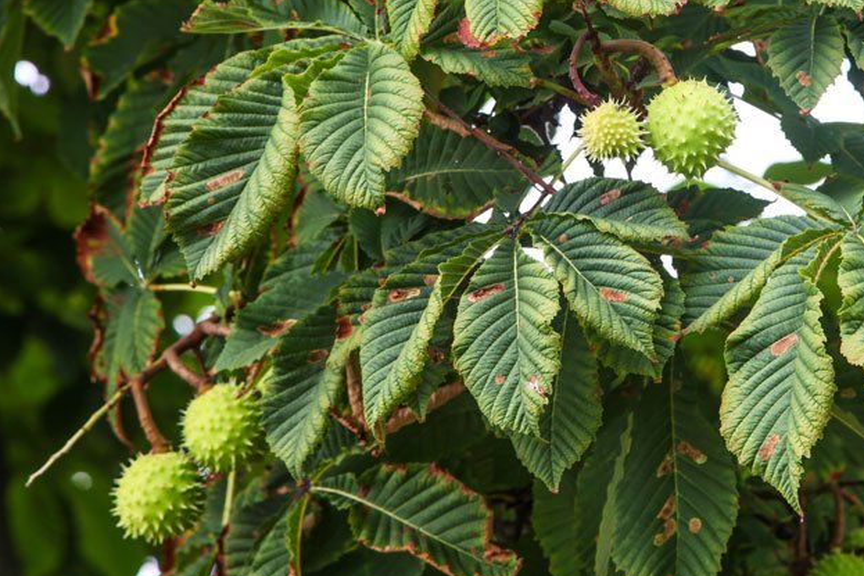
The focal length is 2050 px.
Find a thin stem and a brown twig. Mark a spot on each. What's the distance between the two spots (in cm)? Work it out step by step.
Thin stem: at (78, 435), depth ≈ 114.9 cm
Brown twig: at (483, 138), depth ≈ 108.6 cm
Offset in the image plane ≈ 28.6 cm
Depth offset = 114.9 - 108.6 = 6.3 cm
Distance = √(offset in the image plane² + depth offset²) = √(28.6² + 6.3²) = 29.3 cm
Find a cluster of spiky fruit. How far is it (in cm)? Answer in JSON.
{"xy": [176, 473], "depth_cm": 115.8}
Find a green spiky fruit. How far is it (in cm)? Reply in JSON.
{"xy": [689, 126], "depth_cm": 102.4}
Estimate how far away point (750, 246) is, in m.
1.03
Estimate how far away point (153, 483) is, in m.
1.15
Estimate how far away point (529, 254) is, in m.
1.02
